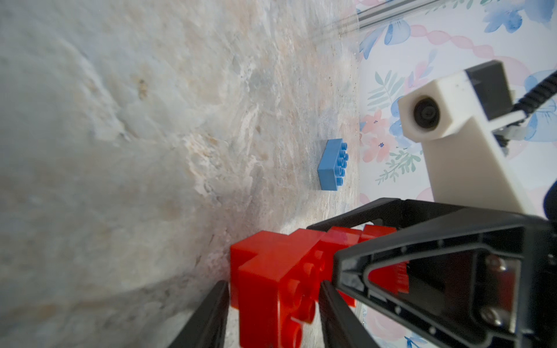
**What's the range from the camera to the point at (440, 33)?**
48.5 cm

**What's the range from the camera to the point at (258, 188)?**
12.5 cm

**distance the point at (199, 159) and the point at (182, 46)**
4.3 cm

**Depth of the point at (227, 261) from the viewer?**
10.1 cm

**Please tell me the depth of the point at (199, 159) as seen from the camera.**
8.6 cm

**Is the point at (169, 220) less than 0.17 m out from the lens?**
yes

